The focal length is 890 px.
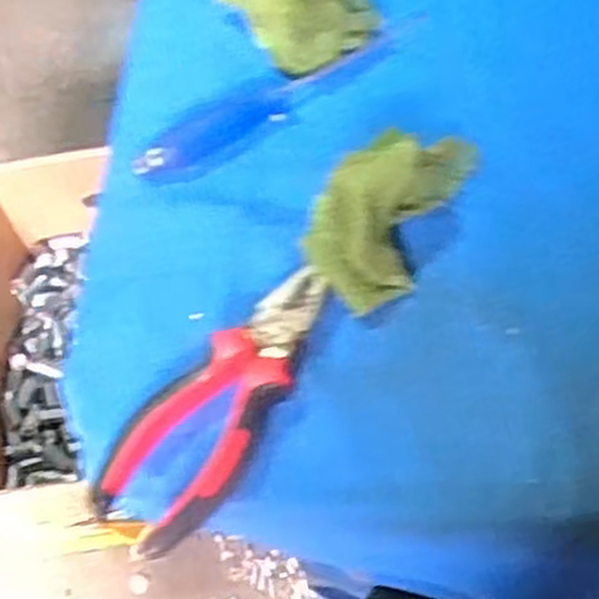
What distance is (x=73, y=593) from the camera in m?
1.029

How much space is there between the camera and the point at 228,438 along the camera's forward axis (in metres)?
0.398

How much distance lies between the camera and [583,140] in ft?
1.607

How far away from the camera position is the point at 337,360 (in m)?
0.426

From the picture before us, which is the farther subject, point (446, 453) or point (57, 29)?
point (57, 29)

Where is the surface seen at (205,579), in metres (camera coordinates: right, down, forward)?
(-0.107, 0.320, 1.008)

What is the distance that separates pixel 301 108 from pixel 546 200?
0.148m

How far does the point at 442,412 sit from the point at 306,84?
220mm

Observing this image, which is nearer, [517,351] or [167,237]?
[517,351]

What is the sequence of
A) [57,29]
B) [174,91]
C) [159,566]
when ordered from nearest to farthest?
[174,91], [159,566], [57,29]

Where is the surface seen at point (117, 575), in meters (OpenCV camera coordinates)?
(-0.211, 0.321, 1.035)

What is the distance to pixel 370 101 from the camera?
0.515m

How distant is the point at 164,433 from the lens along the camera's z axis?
1.348ft

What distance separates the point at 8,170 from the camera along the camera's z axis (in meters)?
1.102

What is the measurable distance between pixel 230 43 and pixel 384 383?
242 millimetres

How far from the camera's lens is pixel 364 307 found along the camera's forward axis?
43.7 centimetres

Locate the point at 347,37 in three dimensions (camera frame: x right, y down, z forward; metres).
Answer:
(0.029, -0.152, 0.533)

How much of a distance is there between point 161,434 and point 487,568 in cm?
16.3

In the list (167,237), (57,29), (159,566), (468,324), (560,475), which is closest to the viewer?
(560,475)

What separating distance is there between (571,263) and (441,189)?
78mm

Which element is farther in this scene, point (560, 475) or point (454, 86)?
point (454, 86)

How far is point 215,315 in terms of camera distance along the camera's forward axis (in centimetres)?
45.1

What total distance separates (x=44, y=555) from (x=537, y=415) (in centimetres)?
81.0
